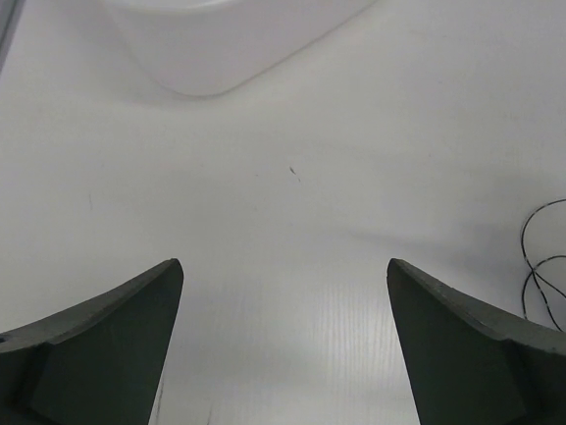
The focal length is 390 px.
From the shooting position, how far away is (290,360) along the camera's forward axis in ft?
1.038

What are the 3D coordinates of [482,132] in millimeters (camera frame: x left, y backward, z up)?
(-196, -380, 79)

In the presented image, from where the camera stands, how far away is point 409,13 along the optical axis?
0.414 metres

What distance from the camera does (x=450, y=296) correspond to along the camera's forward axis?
0.100 meters

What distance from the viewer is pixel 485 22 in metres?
0.414

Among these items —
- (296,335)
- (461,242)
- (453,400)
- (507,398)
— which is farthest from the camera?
(461,242)

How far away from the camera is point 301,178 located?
36.0 centimetres

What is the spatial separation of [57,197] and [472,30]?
1.482 feet

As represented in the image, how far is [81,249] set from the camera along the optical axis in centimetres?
33.2

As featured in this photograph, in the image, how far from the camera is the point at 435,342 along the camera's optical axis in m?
0.101

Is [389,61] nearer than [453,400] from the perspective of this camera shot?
No

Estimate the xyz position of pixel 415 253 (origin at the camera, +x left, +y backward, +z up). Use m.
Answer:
(-0.118, -0.345, -0.038)

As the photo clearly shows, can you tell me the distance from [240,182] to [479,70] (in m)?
0.275

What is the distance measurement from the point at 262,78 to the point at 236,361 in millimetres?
269

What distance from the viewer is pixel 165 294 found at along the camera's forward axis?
0.418 feet

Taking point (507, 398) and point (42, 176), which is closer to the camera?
point (507, 398)

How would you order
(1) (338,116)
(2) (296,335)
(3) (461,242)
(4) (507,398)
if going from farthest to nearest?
(1) (338,116) > (3) (461,242) > (2) (296,335) > (4) (507,398)

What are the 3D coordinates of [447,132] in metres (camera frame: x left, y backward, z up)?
(-0.161, -0.379, 0.079)

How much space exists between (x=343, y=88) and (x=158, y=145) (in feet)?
0.626

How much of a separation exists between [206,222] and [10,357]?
28.9 cm

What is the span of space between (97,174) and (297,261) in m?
0.201

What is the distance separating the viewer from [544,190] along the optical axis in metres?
0.365

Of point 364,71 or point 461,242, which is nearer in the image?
point 461,242
